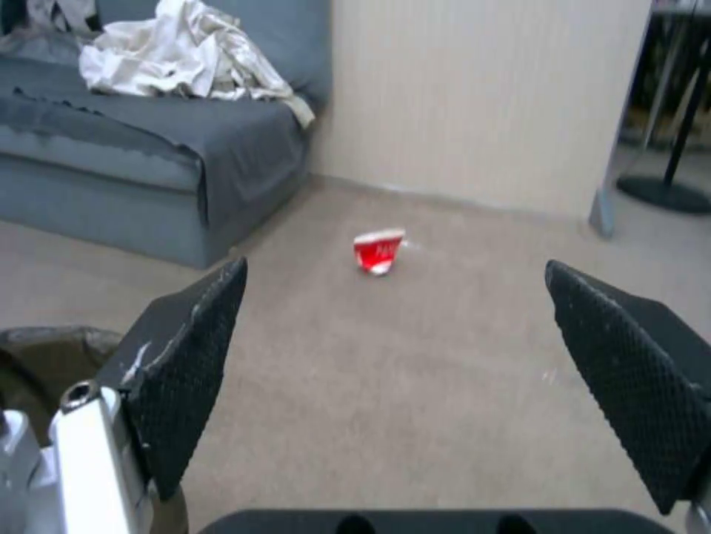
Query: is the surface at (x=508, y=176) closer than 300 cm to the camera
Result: yes
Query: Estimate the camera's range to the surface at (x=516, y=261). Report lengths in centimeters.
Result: 111.5
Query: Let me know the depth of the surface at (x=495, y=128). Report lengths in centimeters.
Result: 135.8
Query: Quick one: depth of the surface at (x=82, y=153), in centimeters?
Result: 88.9
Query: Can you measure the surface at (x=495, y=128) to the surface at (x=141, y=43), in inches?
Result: 48.5
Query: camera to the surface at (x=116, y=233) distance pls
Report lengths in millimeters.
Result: 977
